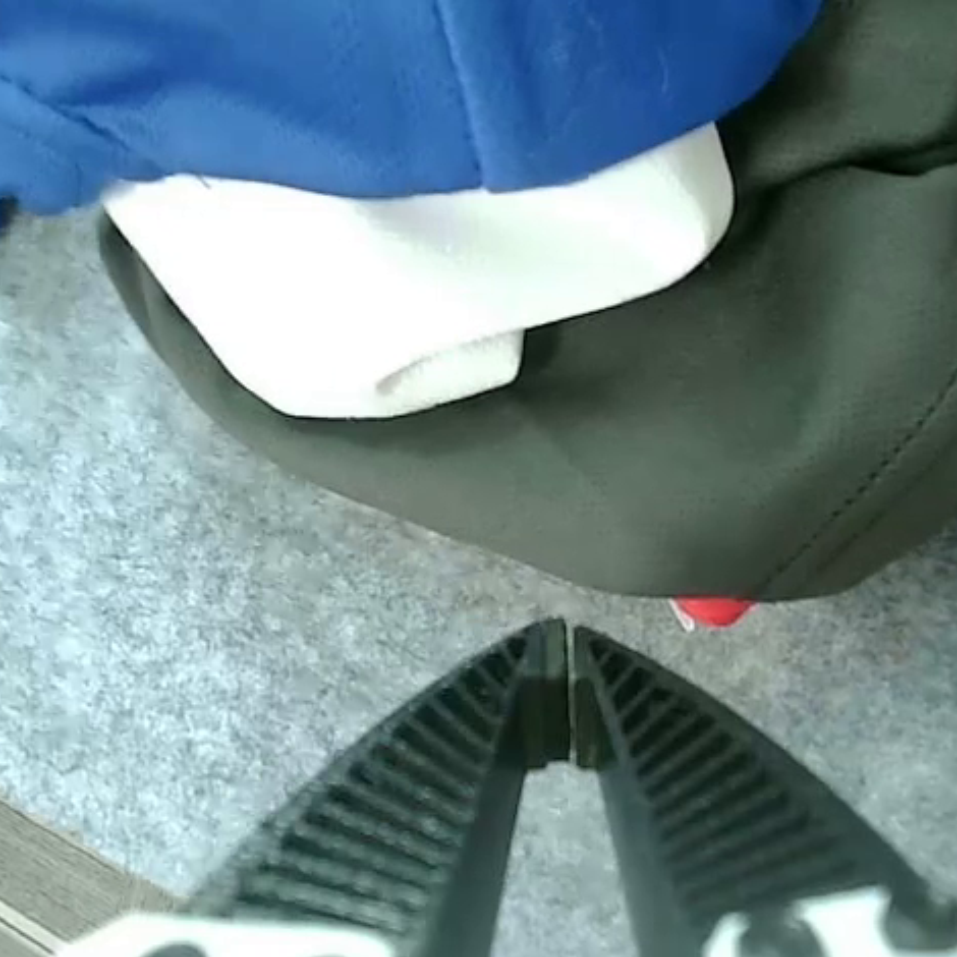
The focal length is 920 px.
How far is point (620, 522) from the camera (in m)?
0.143
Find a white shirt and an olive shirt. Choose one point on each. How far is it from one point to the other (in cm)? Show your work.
White shirt: pixel (400, 286), depth ≈ 13.4 cm
Olive shirt: pixel (866, 389), depth ≈ 13.5 cm
Offset in the image plane ≈ 7.0 cm
Depth offset = 13.5 − 13.4 = 0.1 cm
Total distance = √(offset in the image plane² + depth offset²) = √(7.0² + 0.1²) = 7.0 cm
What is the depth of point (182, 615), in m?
0.224
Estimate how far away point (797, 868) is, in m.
0.084
